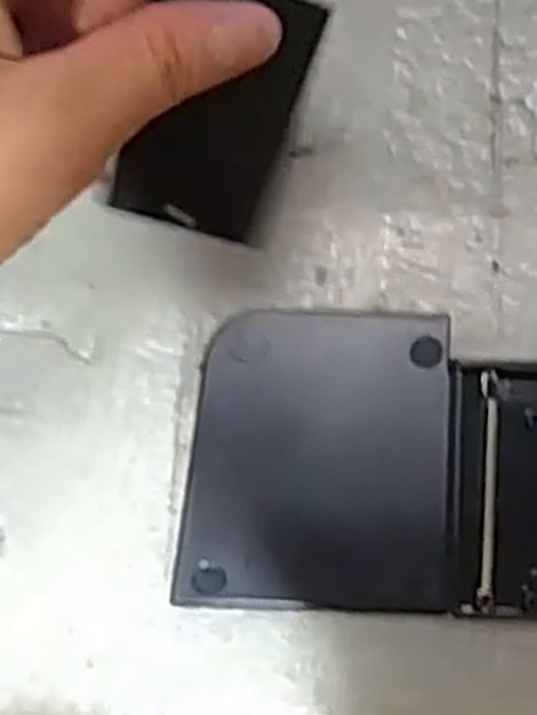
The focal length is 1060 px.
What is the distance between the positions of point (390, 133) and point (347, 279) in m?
0.042

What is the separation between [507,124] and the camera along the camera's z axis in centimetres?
27.8

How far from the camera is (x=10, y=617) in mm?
276

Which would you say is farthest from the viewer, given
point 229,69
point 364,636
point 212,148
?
point 364,636

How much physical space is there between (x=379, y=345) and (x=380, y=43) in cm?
8.7

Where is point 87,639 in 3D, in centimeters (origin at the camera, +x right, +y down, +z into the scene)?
(-4.5, 7.0, 27.4)

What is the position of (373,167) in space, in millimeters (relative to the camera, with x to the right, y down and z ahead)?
(28, -51, 281)

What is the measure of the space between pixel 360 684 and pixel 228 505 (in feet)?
0.190

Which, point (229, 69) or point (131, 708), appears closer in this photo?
point (229, 69)

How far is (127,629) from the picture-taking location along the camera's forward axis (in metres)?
0.274

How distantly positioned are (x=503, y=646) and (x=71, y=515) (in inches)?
4.49

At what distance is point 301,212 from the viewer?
28.2cm

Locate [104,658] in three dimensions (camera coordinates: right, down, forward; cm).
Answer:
(-4.0, 7.5, 27.4)

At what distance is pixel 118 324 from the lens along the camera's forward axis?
11.12 inches

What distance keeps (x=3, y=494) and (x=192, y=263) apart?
0.076 metres

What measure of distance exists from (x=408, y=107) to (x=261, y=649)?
5.77 inches

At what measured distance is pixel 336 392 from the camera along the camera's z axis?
25.6cm

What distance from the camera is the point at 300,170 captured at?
0.283 m

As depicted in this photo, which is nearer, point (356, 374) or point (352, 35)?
point (356, 374)

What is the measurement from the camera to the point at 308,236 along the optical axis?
0.922ft

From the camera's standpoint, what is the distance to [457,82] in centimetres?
28.0

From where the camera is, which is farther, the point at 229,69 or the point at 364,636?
the point at 364,636

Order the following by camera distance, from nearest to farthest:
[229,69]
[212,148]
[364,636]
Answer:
1. [229,69]
2. [212,148]
3. [364,636]
